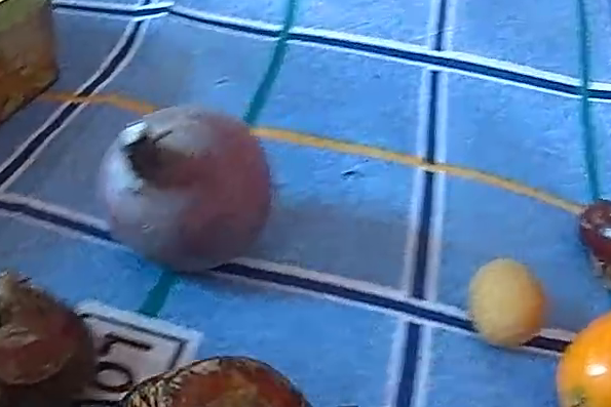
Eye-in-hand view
> If I poke the left side of the purple round fruit at (189, 188), as seen in the image, does it move closer to the small yellow fruit at (507, 300)?
yes
> Which way in the image would the purple round fruit at (189, 188) need to slide to cover the small yellow fruit at (507, 300), right or left?
right
> If each had a box made to fit it snugly and you swapped their boxes, which would rattle around loosely, the purple round fruit at (189, 188) or the small yellow fruit at (507, 300)?
the small yellow fruit
> If the purple round fruit at (189, 188) were set centered on the small yellow fruit at (507, 300), would some of the small yellow fruit at (507, 300) still show around it when seen from above?
no
